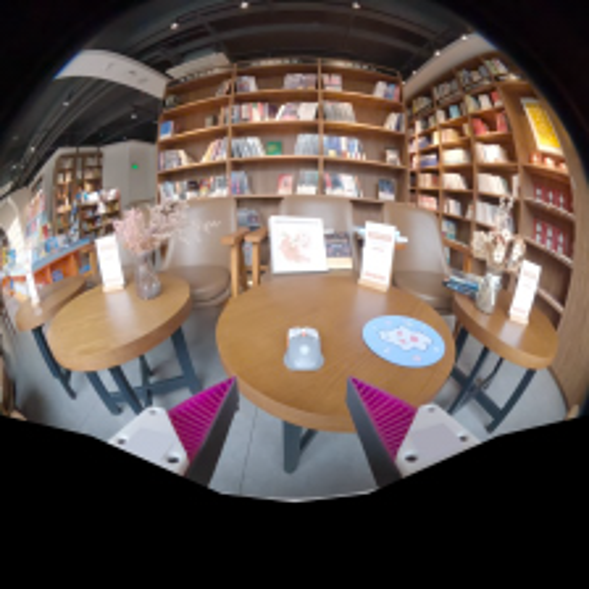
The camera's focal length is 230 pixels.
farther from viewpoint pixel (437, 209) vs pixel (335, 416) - pixel (437, 209)
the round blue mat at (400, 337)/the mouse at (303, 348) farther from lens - the round blue mat
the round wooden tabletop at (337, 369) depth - 39.6 centimeters
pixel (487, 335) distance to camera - 47.7 centimeters
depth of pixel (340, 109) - 155.9 centimeters
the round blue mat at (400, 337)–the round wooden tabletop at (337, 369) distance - 18.7 centimeters
